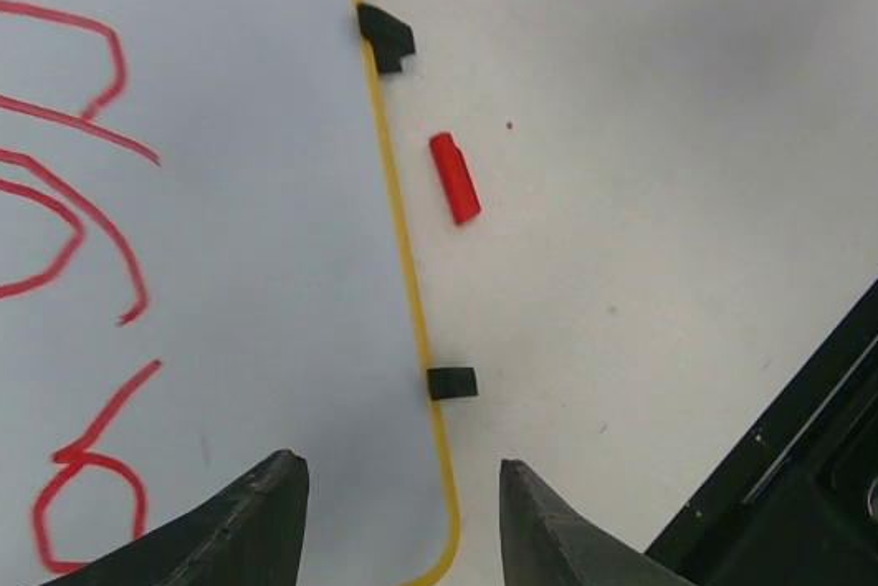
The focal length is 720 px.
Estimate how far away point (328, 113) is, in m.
0.28
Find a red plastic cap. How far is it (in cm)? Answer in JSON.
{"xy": [458, 186], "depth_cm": 32.3}
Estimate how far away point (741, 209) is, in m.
0.37
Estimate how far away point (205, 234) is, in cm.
23.1
